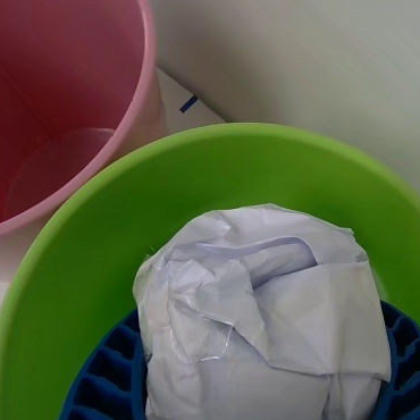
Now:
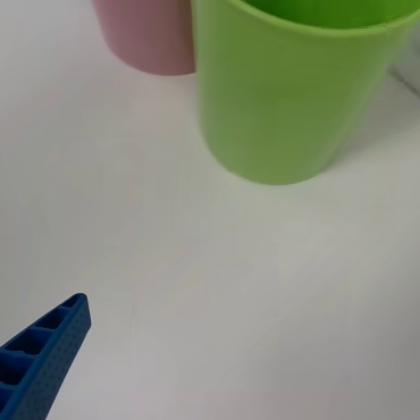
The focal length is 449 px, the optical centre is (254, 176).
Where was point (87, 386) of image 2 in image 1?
out of view
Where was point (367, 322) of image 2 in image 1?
out of view
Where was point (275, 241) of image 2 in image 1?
out of view
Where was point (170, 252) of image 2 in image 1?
out of view
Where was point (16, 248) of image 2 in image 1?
out of view
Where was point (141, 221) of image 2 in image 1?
out of view
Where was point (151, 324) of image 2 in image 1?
out of view
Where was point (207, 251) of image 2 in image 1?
out of view
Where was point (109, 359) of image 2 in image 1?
out of view
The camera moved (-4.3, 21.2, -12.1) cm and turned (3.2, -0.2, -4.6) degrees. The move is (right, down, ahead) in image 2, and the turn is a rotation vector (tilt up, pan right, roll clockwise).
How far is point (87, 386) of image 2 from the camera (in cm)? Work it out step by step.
In image 1: out of view, so can't triangulate
Depth ≈ 34.8 cm
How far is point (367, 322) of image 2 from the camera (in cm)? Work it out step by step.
In image 1: out of view, so can't triangulate
Depth ≈ 39.0 cm
